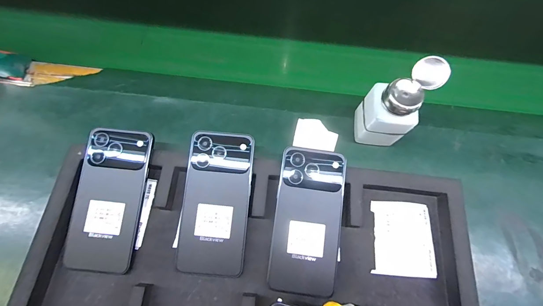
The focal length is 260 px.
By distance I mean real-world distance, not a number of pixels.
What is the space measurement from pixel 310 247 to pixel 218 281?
0.363 feet

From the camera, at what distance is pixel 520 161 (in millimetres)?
367

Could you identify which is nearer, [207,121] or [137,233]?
[137,233]

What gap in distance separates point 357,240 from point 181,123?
27.9cm

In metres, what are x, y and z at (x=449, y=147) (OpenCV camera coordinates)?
(0.249, -0.007, 0.370)

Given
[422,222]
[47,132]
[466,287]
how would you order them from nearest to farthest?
[466,287] → [422,222] → [47,132]

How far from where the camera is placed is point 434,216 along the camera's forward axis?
0.329 m

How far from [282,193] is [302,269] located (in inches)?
3.41

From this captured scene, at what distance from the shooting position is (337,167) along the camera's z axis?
31.3 centimetres

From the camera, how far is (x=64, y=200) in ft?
0.999

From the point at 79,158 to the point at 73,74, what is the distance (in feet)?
0.572

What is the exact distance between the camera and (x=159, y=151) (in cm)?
33.9

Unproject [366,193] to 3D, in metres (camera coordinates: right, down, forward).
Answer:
(0.120, 0.051, 0.335)

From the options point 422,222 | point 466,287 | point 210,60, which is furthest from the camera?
point 210,60

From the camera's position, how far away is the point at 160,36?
492 millimetres

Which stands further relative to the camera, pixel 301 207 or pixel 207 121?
pixel 207 121

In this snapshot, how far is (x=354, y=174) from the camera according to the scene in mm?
327

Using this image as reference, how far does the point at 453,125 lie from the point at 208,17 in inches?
22.44

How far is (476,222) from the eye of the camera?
0.341m

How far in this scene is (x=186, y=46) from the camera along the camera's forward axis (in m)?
0.497

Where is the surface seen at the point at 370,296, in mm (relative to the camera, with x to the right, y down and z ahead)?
(111, 161, 297)
